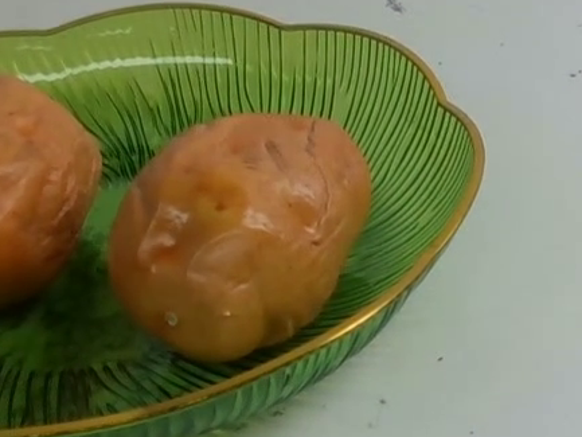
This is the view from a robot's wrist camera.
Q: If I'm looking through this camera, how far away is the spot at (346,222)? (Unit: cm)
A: 35.8 cm
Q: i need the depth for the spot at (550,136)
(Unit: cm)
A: 46.6 cm
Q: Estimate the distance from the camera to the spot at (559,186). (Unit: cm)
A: 43.6 cm
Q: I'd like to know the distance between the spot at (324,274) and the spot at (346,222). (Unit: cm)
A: 1.8 cm
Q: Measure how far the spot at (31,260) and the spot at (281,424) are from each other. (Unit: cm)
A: 9.5 cm
